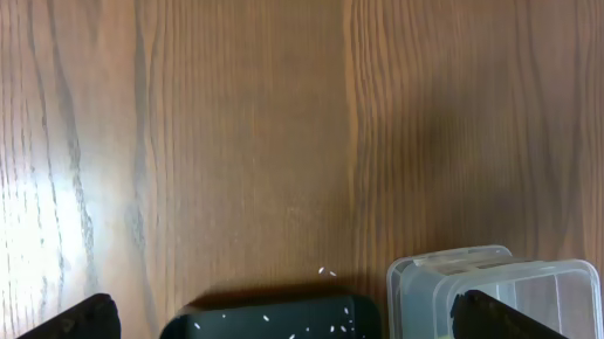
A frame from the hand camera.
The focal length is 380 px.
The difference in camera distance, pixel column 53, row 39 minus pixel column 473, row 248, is -87 millimeters.
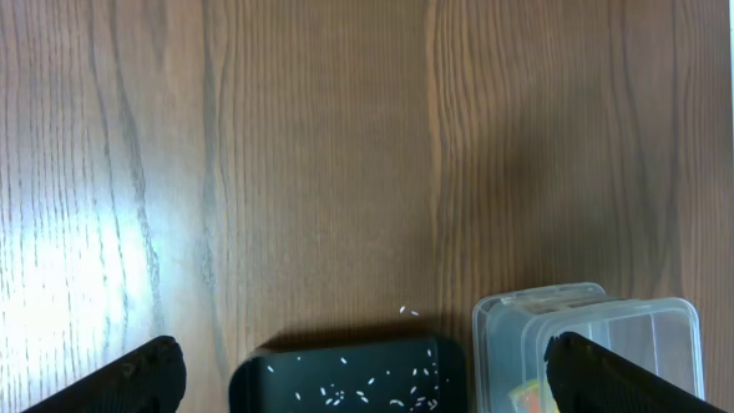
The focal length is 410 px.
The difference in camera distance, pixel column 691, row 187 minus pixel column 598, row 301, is 59 millimeters.
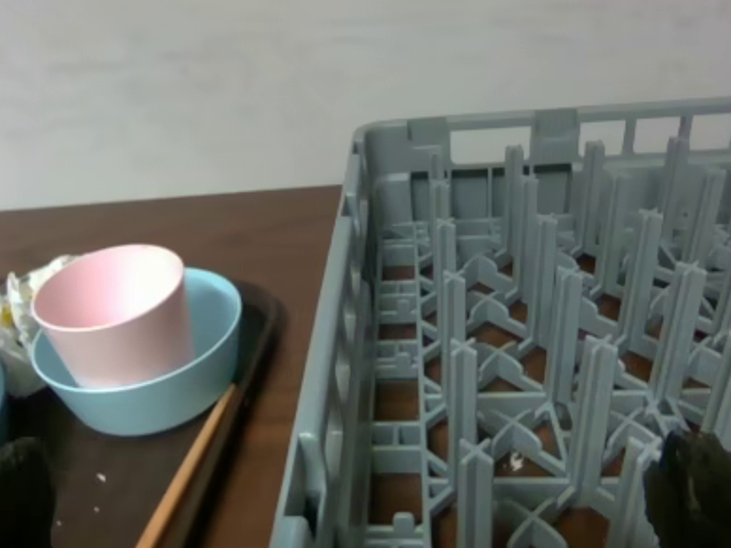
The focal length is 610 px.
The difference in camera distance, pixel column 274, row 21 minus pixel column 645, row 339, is 195 millimeters.
